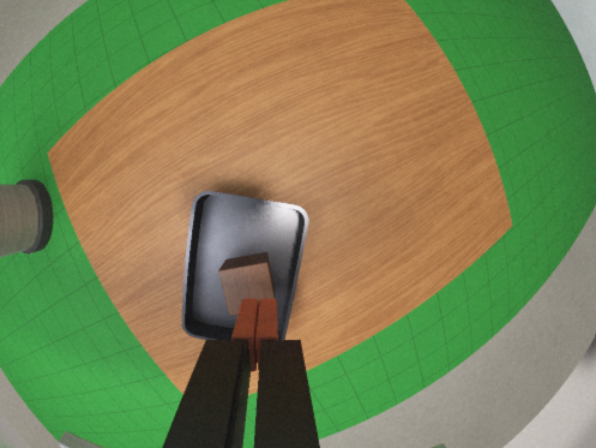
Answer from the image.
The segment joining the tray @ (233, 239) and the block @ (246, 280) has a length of 5 cm.
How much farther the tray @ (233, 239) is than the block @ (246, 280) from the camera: 3 cm.
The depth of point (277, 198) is 22 cm.
